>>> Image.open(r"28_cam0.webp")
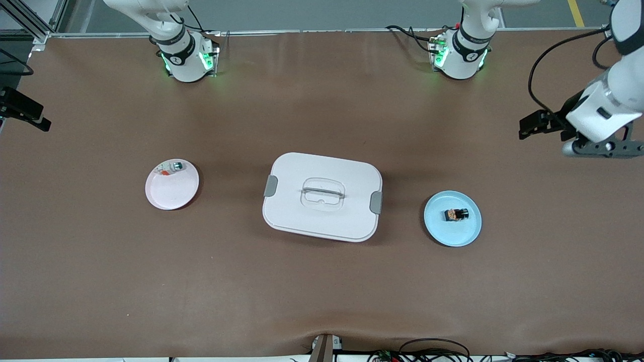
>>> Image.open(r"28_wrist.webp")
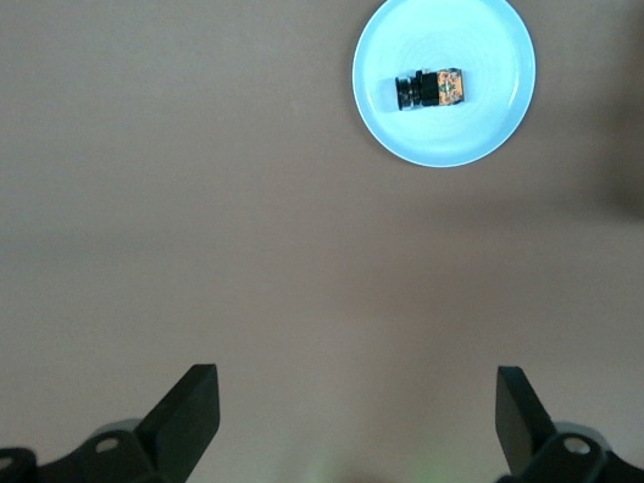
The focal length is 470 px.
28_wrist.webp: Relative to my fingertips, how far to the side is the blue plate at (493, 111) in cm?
12.3 cm right

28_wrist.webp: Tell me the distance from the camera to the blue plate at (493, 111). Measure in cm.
Approximately 50.3 cm

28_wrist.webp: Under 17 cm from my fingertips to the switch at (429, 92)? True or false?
False

